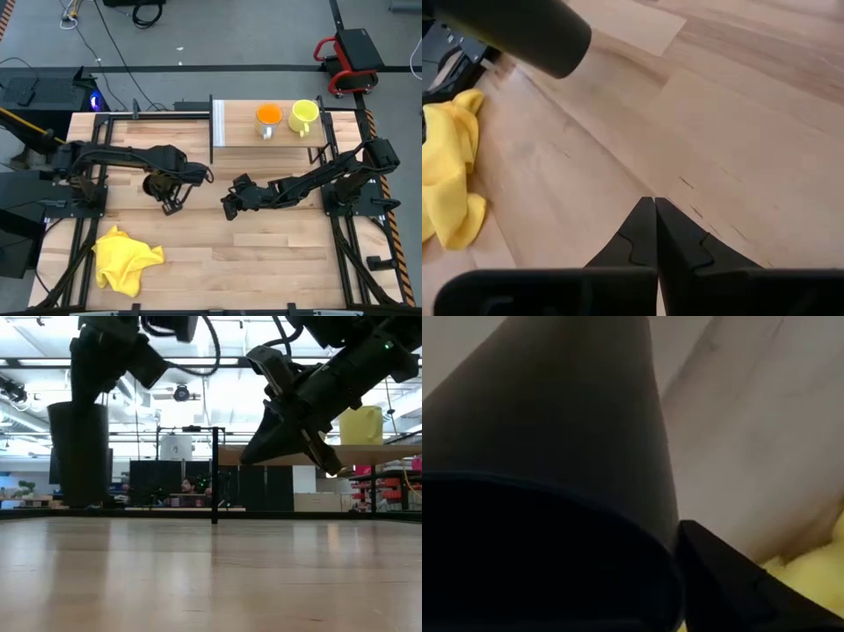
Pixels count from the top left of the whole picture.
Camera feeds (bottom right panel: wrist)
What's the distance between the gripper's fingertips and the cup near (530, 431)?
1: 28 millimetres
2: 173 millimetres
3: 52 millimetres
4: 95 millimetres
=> 3
